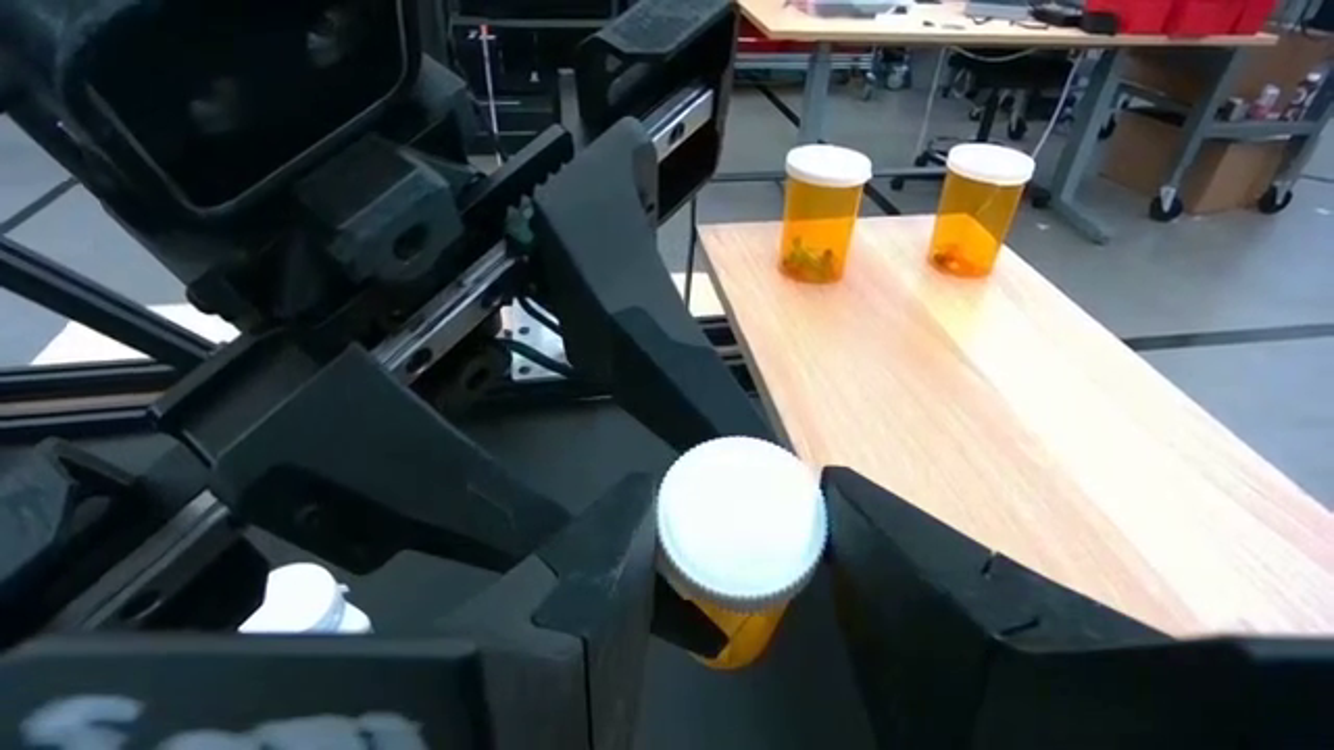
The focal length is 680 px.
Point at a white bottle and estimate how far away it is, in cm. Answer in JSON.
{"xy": [303, 607], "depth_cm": 28.5}
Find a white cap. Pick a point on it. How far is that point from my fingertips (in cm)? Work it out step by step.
Where the fingertips would meet: pixel (735, 492), depth ≈ 10.9 cm
White cap: pixel (743, 523), depth ≈ 10.4 cm
Ahead = object depth - fingertip depth = 10.4 - 10.9 = -0.5 cm
Right of the fingertips ≈ 0.1 cm
Down from the fingertips ≈ 0.4 cm
Distance = √(ahead² + right² + down²) = √((-0.5)² + 0.1² + 0.4²) = 0.6 cm
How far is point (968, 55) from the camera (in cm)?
265.8
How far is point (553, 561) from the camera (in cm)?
7.2
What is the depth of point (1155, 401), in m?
0.31
